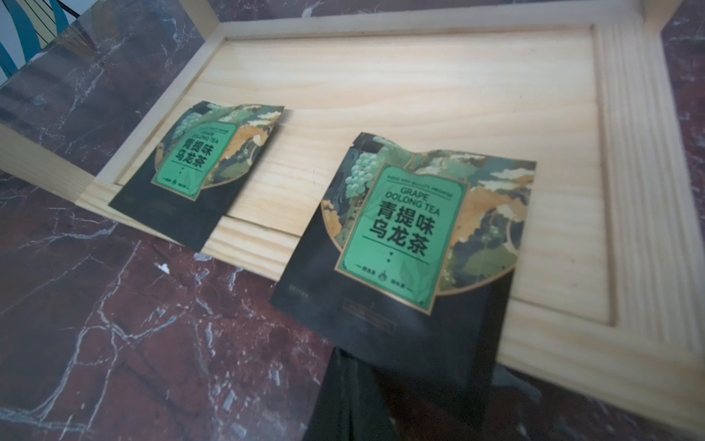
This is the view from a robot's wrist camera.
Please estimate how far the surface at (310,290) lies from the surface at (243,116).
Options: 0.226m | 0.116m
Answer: 0.116m
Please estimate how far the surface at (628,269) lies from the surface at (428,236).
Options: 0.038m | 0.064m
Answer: 0.064m
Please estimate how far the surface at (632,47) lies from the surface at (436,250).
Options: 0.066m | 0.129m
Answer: 0.129m
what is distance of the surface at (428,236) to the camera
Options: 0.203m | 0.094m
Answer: 0.094m
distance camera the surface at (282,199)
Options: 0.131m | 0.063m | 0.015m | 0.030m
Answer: 0.131m
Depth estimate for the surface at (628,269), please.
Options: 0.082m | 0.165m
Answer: 0.082m
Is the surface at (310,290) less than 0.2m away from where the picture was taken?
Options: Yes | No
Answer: Yes
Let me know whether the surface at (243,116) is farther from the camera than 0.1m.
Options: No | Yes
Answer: Yes
